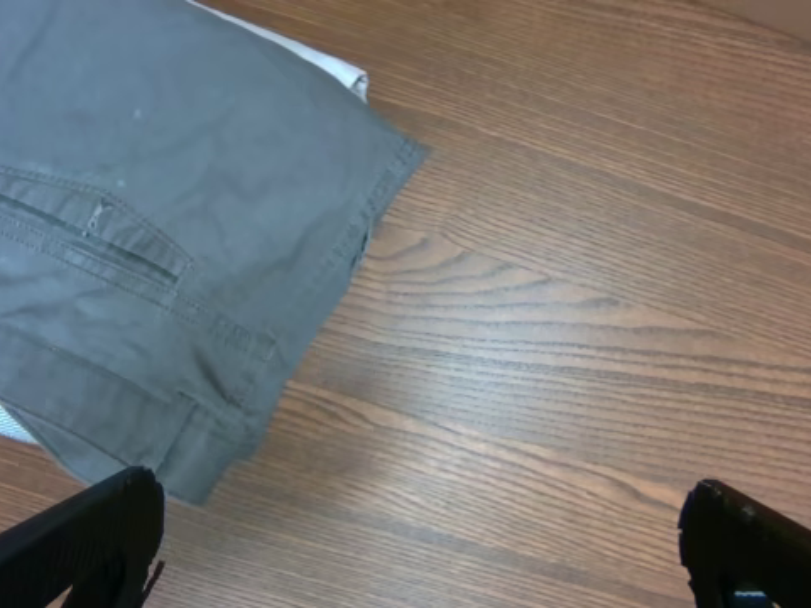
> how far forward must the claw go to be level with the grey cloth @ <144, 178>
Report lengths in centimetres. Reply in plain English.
23.9cm.
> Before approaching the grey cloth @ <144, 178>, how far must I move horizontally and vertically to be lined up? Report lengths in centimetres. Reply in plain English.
That's 16.0cm left and 0.1cm up.
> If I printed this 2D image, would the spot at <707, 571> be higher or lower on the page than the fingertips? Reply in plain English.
The spot at <707, 571> is lower in the 2D image.
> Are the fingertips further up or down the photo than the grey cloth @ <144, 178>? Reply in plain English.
The fingertips are further down in the photo.
